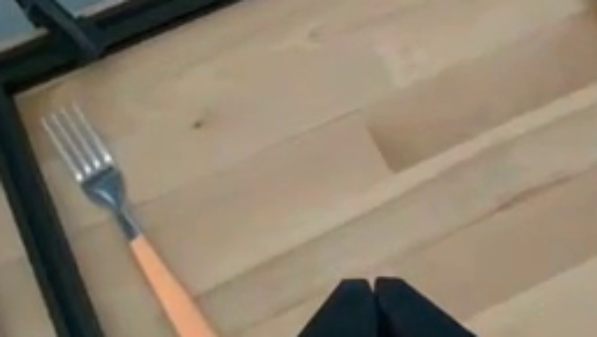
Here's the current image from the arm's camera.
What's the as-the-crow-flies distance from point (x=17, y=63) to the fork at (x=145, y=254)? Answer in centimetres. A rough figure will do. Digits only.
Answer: 14
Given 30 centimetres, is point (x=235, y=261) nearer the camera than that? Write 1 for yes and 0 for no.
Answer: 0
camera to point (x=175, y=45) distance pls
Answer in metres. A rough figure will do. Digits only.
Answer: 0.48
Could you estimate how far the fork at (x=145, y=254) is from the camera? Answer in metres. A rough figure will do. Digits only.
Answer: 0.43
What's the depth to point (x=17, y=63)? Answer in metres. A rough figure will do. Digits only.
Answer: 0.45
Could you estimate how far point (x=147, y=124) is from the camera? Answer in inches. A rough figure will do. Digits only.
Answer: 18
